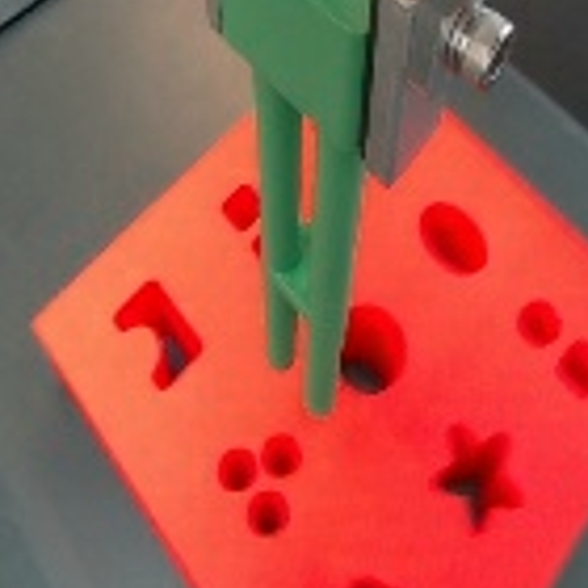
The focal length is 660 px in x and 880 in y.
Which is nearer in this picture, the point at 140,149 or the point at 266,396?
the point at 266,396

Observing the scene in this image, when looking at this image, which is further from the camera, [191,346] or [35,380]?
[35,380]

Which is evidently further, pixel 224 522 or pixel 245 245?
pixel 245 245

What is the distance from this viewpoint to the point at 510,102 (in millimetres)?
439

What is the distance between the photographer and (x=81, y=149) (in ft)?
1.372

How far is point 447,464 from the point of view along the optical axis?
11.84 inches

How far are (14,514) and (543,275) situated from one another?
0.930 ft

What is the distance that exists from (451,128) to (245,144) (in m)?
0.117

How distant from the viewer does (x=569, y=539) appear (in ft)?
0.952

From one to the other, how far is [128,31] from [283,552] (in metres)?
0.302

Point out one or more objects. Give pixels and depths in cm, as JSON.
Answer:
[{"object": "red block", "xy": [392, 422], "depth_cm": 30.7}]

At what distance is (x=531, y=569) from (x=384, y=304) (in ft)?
0.354

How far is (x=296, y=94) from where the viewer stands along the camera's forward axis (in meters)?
0.135

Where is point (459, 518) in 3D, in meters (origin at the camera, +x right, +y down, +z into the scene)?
(0.071, 0.072, 0.292)

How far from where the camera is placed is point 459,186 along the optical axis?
0.354 metres

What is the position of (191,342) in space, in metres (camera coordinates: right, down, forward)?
(-0.052, 0.018, 0.335)

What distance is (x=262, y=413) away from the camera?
30.7cm

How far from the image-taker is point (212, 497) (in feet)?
0.963
